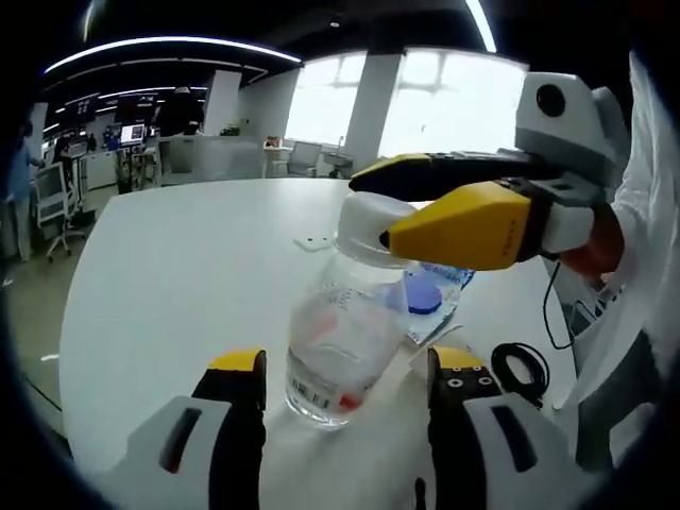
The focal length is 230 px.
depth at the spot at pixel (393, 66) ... 2.3m
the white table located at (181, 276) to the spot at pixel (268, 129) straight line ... 5.2m
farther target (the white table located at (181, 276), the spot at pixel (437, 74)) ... the spot at pixel (437, 74)
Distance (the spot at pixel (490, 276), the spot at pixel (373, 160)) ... 2.7m
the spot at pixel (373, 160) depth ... 2.9m
